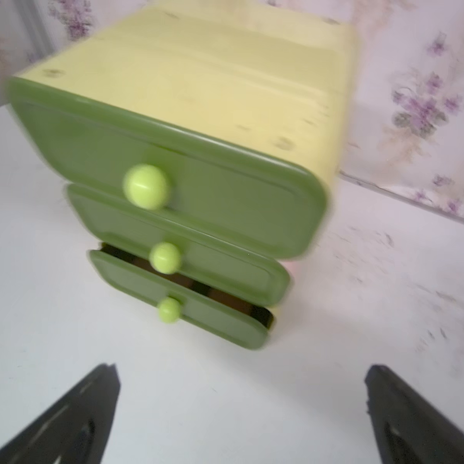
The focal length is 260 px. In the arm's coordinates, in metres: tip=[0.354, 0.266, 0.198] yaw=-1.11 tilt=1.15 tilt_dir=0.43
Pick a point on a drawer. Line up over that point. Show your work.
Drawer: pixel (250, 276)
Going straight down, the gripper lands at: (222, 426)
Gap right in the image ≈ 0.015 m
Gap up in the image ≈ 0.083 m
Image right, in the arm's axes = (cos(yaw), sin(yaw)) = (cos(-1.11), sin(-1.11)) = (0.445, -0.896)
Image up, in the arm's axes = (-sin(yaw), cos(yaw)) = (0.896, 0.445)
Move = gap right · image right + gap up · image up = 0.015 · (0.445, -0.896) + 0.083 · (0.896, 0.445) = (0.081, 0.023) m
New position = tip + move = (0.354, 0.266) + (0.081, 0.023) = (0.435, 0.289) m
Length of the move = √(0.081² + 0.023²) = 0.084 m
Lined up already (within 0.02 m)? 0.084 ≥ 0.02, so no
